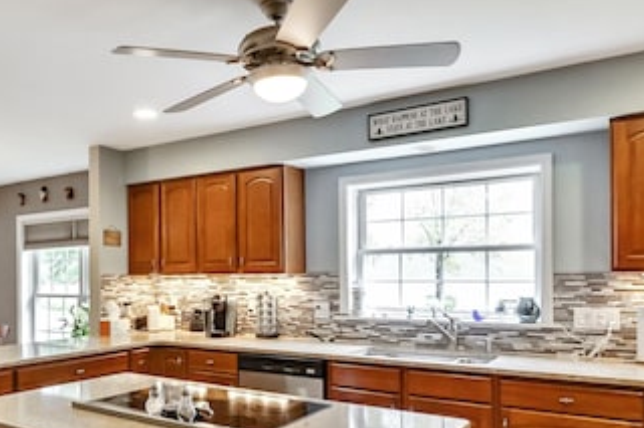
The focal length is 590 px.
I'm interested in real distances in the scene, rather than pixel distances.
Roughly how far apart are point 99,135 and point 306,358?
2.35m

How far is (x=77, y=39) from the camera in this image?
262cm

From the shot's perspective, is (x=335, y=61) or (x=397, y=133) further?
(x=397, y=133)

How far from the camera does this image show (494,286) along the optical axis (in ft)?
12.8

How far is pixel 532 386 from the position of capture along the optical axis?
9.97ft

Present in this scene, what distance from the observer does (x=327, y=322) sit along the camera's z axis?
4277 millimetres

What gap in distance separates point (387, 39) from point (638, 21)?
3.44 ft

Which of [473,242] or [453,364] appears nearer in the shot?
[453,364]

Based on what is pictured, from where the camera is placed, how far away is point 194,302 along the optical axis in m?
4.79

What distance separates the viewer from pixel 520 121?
352cm

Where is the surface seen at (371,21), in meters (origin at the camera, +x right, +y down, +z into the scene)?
(0.18, -0.81, 2.67)

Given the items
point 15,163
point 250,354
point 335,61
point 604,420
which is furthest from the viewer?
point 15,163

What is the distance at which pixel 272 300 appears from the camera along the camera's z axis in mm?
4428

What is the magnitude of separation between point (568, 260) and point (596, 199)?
0.36m

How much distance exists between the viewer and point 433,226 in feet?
13.6

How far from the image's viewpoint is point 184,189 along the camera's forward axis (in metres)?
4.58

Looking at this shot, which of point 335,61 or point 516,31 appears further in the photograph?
point 516,31

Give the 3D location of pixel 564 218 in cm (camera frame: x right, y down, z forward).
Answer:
(135, 5, 372)

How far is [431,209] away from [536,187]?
64cm

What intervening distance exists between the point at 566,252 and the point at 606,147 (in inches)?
23.8

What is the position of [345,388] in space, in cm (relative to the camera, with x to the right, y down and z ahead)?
(12, 103, 344)

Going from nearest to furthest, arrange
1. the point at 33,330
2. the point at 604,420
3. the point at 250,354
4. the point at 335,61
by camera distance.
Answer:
the point at 335,61
the point at 604,420
the point at 250,354
the point at 33,330

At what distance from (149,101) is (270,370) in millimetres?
1853
